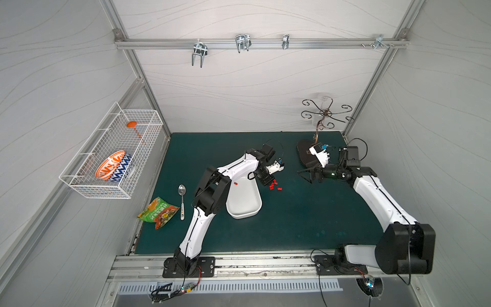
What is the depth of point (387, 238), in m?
0.436
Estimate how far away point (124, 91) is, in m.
0.844
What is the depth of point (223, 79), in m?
0.972
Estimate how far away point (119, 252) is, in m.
0.794
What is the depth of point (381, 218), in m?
0.485
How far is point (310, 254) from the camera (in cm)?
76.1
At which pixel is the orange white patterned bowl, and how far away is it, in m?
(113, 169), 0.584 m
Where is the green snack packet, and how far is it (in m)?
(159, 212), 0.858 m
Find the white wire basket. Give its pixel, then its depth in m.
(111, 164), 0.660 m
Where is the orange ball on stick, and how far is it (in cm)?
(131, 124), 80.0 cm
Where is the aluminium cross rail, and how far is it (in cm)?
(120, 43), 77.9 cm
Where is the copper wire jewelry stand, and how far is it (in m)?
(326, 114), 0.881 m
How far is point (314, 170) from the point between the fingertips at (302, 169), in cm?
10.0
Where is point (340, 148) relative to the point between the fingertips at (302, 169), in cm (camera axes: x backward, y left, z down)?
12.4, -10.8, -8.8
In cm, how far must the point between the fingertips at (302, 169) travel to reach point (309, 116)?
24.1
